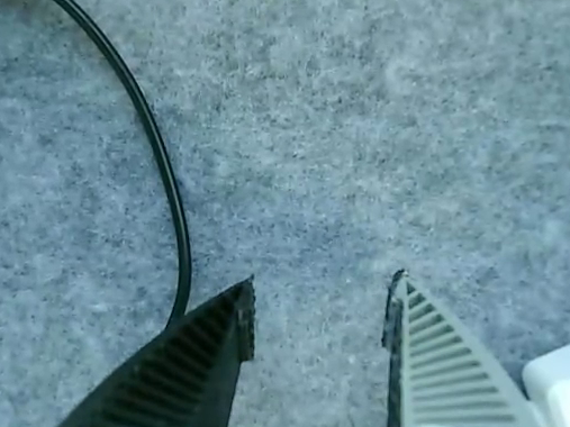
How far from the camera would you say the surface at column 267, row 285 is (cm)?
That's 14.0 centimetres.
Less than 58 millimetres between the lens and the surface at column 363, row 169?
No.
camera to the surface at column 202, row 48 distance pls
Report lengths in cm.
That's 14.1 centimetres.
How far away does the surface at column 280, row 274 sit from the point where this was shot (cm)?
The depth is 13.9 centimetres.
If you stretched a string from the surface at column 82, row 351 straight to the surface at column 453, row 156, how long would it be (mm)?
I get 116 millimetres.
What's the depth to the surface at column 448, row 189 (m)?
Roughly 0.135 metres.
